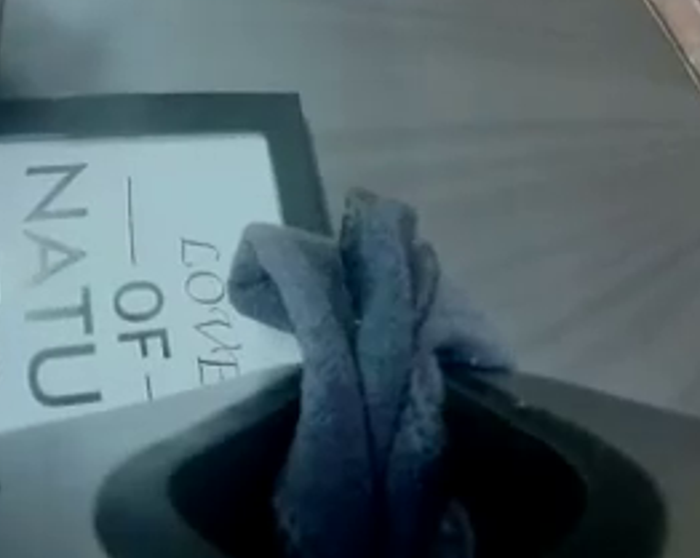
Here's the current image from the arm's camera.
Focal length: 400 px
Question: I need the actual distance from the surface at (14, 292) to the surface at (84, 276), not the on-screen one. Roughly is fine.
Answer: 2 cm

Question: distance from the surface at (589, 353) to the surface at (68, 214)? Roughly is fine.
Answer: 23 cm

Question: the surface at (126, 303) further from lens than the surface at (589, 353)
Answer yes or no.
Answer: no

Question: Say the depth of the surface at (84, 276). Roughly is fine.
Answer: 12 cm

